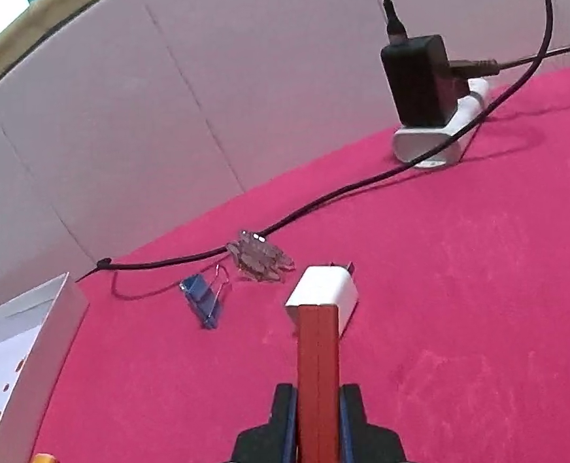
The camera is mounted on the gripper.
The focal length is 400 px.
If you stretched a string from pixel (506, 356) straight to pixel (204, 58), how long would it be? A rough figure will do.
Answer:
34 centimeters
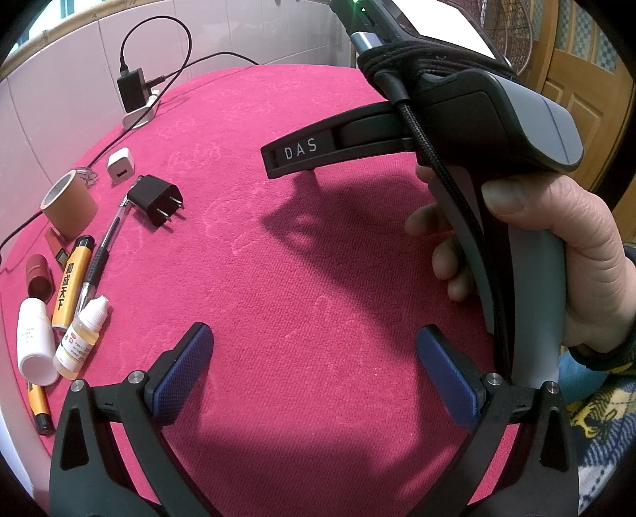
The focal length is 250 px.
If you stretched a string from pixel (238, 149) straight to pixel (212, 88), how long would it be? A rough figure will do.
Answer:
27 centimeters
